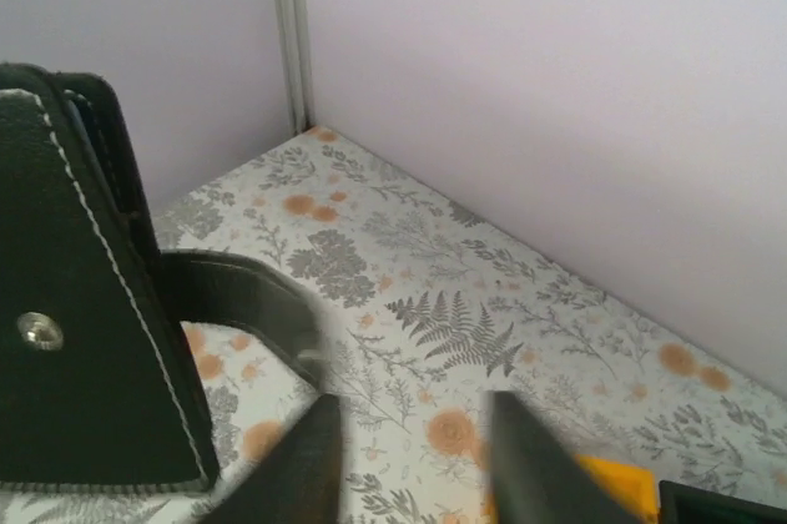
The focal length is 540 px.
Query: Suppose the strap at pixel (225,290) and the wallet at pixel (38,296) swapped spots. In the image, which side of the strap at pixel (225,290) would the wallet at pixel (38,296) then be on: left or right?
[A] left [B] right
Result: B
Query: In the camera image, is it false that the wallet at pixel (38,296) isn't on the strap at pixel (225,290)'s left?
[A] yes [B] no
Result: A
